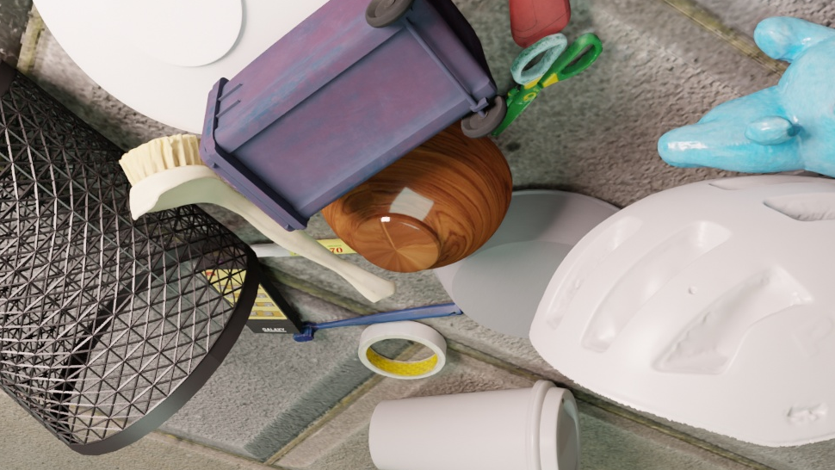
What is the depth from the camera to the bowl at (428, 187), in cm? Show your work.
Edge pixels: (348, 246), (499, 149)
True size parallel to the image plane ≈ 12.8 cm
Size in pixels = √((499 − 348)² + (246 − 149)²) = 179 px
Focal length ≈ 790 px
Depth = focal length × true size / size in pixels = 790 × 12.8 / 179 = 56.5 cm
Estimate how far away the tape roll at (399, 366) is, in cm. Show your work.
Edge pixels: (358, 350), (446, 350)
True size parallel to the image plane ≈ 9.5 cm
Size in pixels = 446 − 358 = 88 px
Depth = focal length × true size / size in pixels = 790 × 9.5 / 88 = 85.3 cm
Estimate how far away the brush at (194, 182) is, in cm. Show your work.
Edge pixels: (128, 192), (394, 285)
True size parallel to the image plane ≈ 22.4 cm
Size in pixels = √((394 − 128)² + (285 − 192)²) = 282 px
Depth = focal length × true size / size in pixels = 790 × 22.4 / 282 = 62.8 cm
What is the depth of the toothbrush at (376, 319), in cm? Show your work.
Edge pixels: (294, 334), (457, 306)
True size parallel to the image plane ≈ 17.0 cm
Size in pixels = √((457 − 294)² + (334 − 306)²) = 165 px
Depth = focal length × true size / size in pixels = 790 × 17.0 / 165 = 81.4 cm
